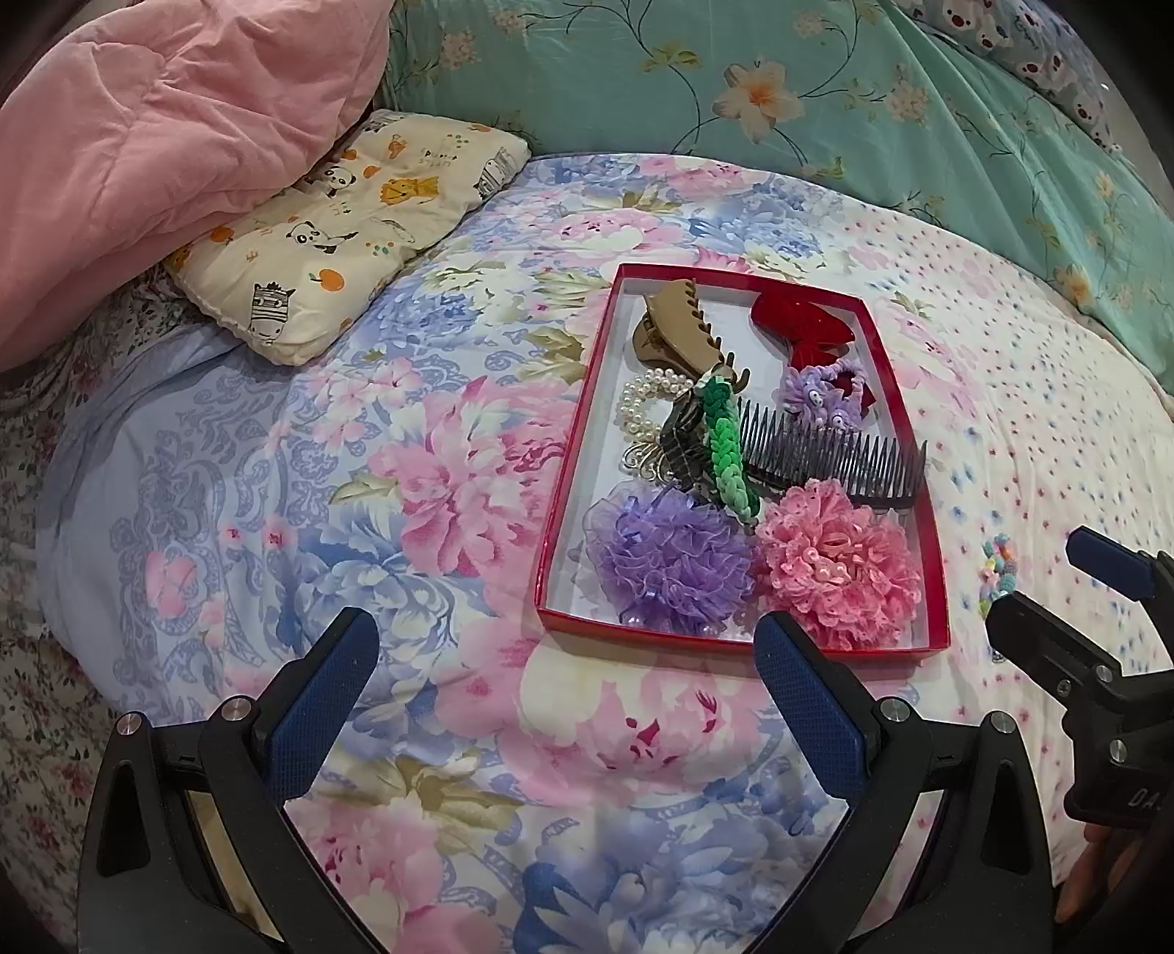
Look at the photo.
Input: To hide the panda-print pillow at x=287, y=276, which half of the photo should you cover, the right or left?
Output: Left.
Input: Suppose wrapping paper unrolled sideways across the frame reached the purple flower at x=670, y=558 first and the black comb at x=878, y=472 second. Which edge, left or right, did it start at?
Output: Left.
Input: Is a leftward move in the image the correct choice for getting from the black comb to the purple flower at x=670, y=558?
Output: Yes.
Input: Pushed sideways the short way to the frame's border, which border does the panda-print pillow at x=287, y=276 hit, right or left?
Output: Left.
